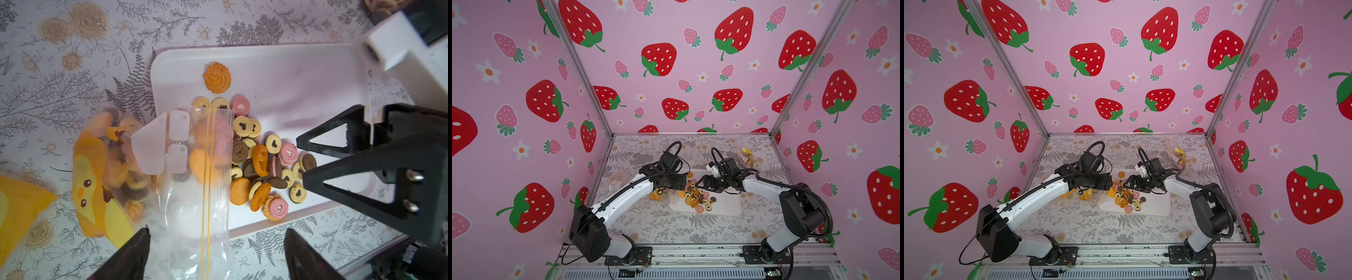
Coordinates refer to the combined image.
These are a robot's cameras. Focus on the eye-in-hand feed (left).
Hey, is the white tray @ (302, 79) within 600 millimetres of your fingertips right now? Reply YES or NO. YES.
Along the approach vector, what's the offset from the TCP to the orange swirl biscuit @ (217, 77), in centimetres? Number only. 18.3
